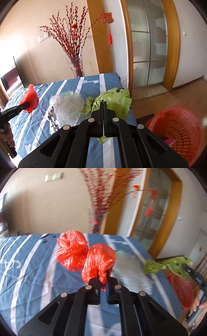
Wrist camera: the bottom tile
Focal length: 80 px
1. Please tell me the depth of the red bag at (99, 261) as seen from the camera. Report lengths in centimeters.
I'd estimate 10.9 cm.
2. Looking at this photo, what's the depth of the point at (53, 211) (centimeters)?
Estimated at 61.8 cm.
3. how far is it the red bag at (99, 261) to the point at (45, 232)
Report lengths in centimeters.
Looks like 93.7 cm.
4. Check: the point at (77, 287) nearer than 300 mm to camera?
yep
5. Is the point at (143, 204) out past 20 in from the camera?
yep
